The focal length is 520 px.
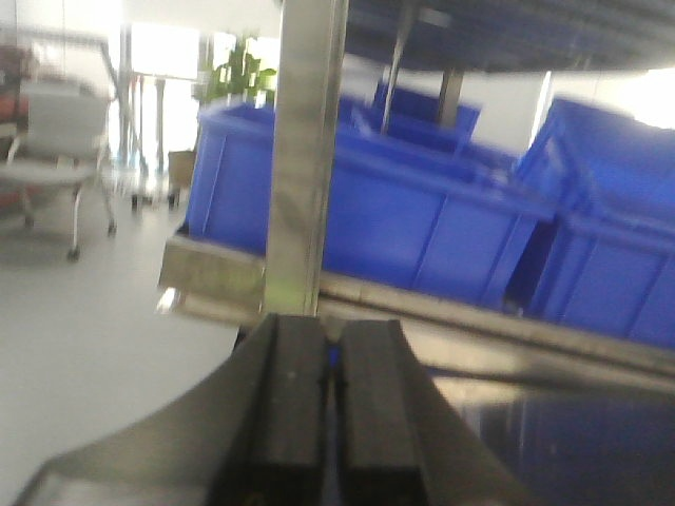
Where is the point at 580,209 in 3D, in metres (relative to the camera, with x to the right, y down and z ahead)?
(0.343, -0.026, 0.699)

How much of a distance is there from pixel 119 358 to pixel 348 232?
1434 mm

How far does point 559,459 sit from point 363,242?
0.32 m

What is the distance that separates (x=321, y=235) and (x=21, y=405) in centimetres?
140.3

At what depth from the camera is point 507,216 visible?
0.68 m

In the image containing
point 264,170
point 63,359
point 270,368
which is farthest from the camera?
point 63,359

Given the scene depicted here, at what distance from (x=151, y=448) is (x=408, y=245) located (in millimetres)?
634

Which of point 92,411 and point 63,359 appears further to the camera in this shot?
point 63,359

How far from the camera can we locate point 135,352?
1.87 m

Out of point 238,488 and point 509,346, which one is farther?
point 509,346

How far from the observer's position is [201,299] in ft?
2.11

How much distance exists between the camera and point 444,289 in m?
0.70

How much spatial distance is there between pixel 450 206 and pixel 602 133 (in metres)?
0.44

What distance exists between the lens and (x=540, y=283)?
707mm

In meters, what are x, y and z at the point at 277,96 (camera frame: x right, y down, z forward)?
(-0.046, -0.132, 0.521)

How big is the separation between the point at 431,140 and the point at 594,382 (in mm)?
874

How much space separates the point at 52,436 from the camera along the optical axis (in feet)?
4.67

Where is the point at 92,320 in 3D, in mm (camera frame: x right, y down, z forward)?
(-900, 361, 2044)

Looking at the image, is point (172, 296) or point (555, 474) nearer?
point (555, 474)

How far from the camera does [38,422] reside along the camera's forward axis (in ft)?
4.83

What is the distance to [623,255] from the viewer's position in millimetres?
673

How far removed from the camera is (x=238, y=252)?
25.29 inches

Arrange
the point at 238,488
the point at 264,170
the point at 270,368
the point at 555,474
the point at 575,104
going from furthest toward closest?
the point at 575,104
the point at 264,170
the point at 555,474
the point at 270,368
the point at 238,488
